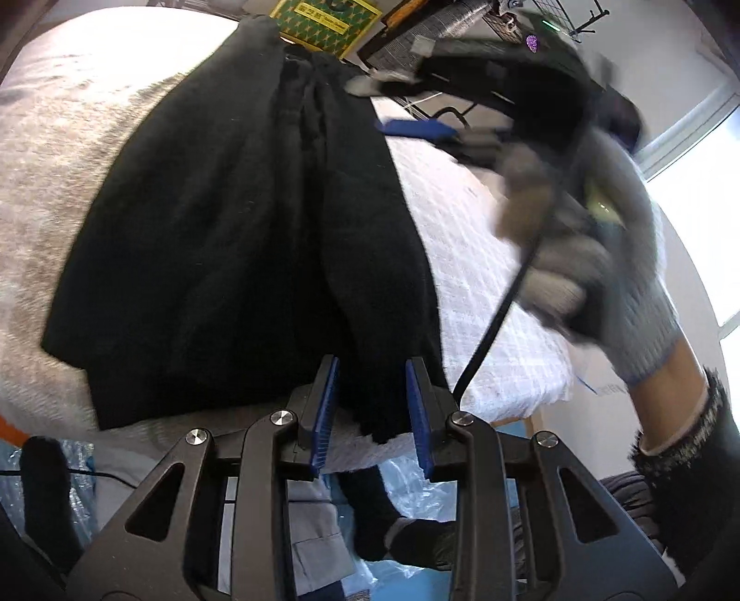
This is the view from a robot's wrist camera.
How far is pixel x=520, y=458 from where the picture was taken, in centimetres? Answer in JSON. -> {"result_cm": 6.5}
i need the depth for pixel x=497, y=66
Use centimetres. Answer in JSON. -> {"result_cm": 7.7}
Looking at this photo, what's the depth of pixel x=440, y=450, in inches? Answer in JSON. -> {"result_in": 2.9}
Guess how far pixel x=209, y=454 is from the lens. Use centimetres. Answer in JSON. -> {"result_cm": 6.2}
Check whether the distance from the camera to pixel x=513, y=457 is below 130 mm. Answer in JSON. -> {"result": true}
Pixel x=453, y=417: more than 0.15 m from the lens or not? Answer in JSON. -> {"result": false}
